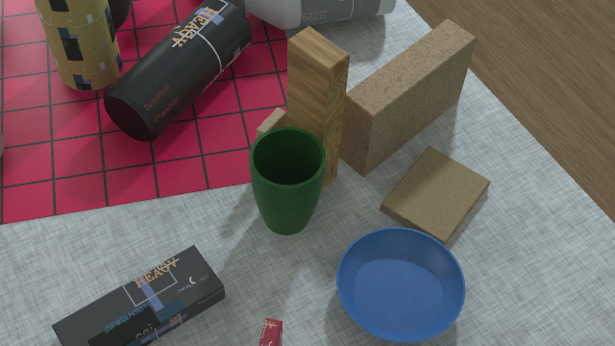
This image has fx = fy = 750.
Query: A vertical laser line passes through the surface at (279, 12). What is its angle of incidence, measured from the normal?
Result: 84°
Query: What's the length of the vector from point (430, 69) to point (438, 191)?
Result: 9.2 centimetres
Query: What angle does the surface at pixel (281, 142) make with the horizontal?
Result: 88°
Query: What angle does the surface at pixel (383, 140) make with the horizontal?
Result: 90°
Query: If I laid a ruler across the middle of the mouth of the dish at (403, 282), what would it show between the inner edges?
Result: 8.6 centimetres
